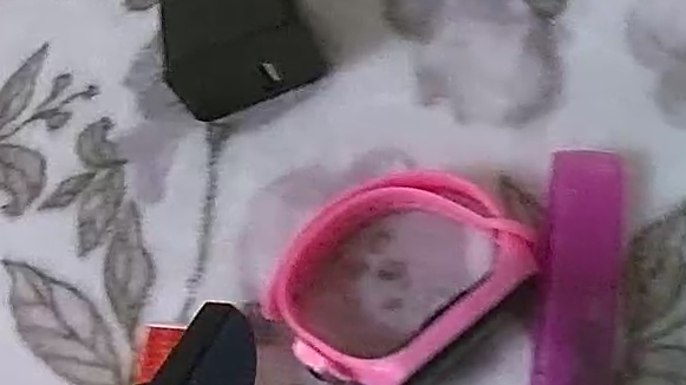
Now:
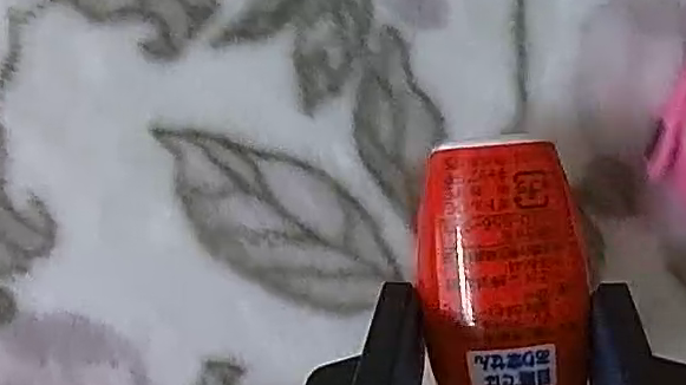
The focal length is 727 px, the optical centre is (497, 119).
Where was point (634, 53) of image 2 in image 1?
[284, 222]
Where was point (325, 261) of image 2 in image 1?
[80, 353]
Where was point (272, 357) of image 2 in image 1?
out of view
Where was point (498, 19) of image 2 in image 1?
[196, 198]
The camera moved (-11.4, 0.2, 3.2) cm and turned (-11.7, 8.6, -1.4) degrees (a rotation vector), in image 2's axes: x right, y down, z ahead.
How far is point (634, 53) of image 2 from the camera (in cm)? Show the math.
Match in image 1: (284, 222)
Lens distortion: too large to triangulate
Estimated depth ~ 14.8 cm
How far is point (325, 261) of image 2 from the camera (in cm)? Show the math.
Match in image 1: (80, 353)
Lens distortion: too large to triangulate
Estimated depth ~ 13.3 cm
